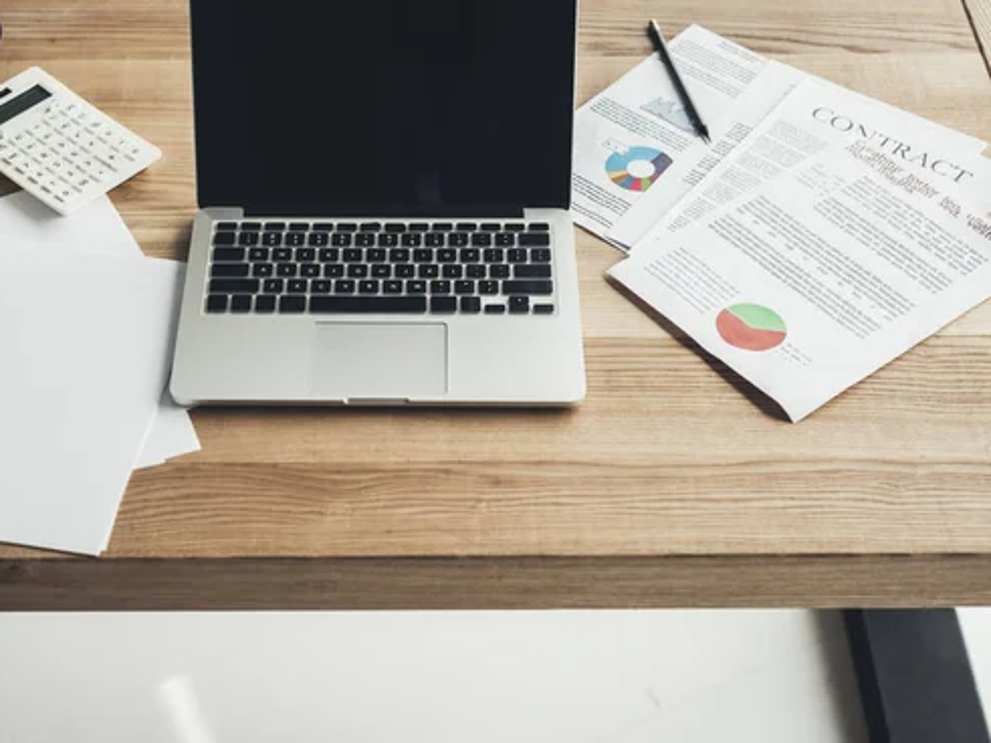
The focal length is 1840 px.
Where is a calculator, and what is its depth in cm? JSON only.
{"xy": [49, 140], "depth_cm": 154.3}
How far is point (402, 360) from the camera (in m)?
1.395
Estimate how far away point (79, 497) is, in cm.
134.3
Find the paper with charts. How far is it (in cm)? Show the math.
Position in the image: (665, 142)
Endpoints: (572, 178), (806, 73)
Span in pixels = √((806 − 572)² + (178 − 73)²) = 256 px
True span ≈ 21.7 cm
Distance = focal length × true span ÷ span in pixels = 1840 × 21.7 ÷ 256 = 156.0 cm
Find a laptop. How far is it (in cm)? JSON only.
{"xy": [382, 182], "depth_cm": 146.3}
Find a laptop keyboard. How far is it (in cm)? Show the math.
Position in the image: (382, 269)
Endpoints: (208, 269), (552, 269)
Span in pixels = 552 − 208 = 344 px
True span ≈ 26.8 cm
Distance = focal length × true span ÷ span in pixels = 1840 × 26.8 ÷ 344 = 143.3 cm
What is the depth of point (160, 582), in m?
1.339
